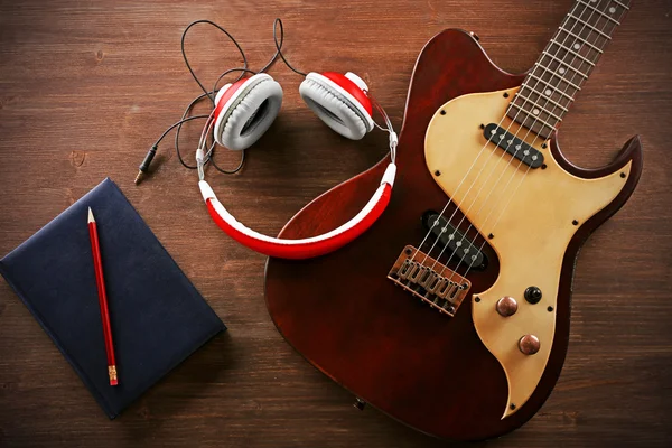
- Distance between the red pencil at pixel (102, 297) and the guitar bridge at pixel (429, 280) please
Reply in plain English.
- Just about 354 mm.
- Distance of the fret wire at pixel (539, 108) from the lens? Reply in plain English.
- Around 790 mm.
- As seen in the photo, which lies farther from the camera: the headphone headband or point (63, 170)? Reply in plain English.
- point (63, 170)
- Along the viewing direction, how far away is the red pencil? Reply in plain English.
- Roughly 805 mm.
- How far off is point (460, 266) from whoever took this picture? Reply in plain English.
- It's roughly 769 mm from the lens.
- Can you tell how far the headphone ear cup at pixel (248, 112) is from the camera? Reply in plain English.
- I'd say 739 mm.
